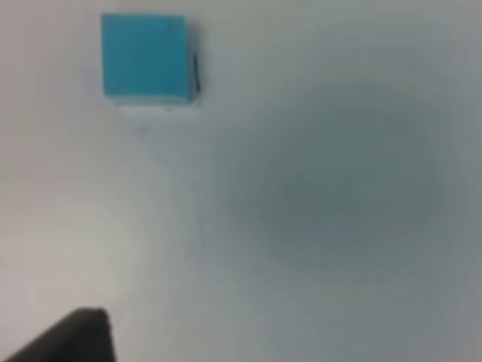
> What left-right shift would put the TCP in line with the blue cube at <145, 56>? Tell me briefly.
86 mm left, approximately.
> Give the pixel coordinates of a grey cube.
I can't answer that: there isn't a grey cube in the photo.
